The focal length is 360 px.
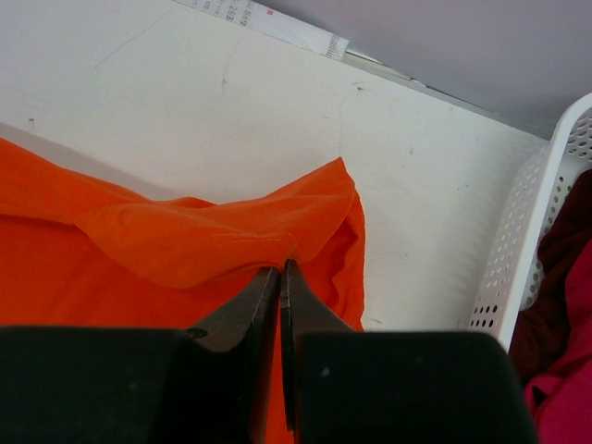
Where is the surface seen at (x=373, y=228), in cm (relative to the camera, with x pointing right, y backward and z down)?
(7.0, -33.0, 0.0)

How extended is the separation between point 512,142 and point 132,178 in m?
0.370

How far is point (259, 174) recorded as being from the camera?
1.082 feet

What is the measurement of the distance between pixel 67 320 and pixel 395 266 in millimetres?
275

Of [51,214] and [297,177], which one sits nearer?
[51,214]

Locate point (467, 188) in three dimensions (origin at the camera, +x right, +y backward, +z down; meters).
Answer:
(0.166, -0.349, -0.038)

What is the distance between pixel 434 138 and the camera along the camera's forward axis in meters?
0.357

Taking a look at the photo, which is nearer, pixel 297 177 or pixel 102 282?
pixel 102 282

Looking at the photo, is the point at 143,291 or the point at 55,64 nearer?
the point at 143,291

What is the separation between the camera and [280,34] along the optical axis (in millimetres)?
377

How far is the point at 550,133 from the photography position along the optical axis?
384 millimetres

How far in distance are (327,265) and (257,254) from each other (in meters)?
0.169

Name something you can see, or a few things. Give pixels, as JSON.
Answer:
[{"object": "orange cloth", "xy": [184, 231]}]

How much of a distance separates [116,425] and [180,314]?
10.66 inches

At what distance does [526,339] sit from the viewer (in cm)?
27.5

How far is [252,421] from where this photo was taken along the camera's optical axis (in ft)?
0.221

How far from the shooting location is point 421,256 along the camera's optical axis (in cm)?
32.9

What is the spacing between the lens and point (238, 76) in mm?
349
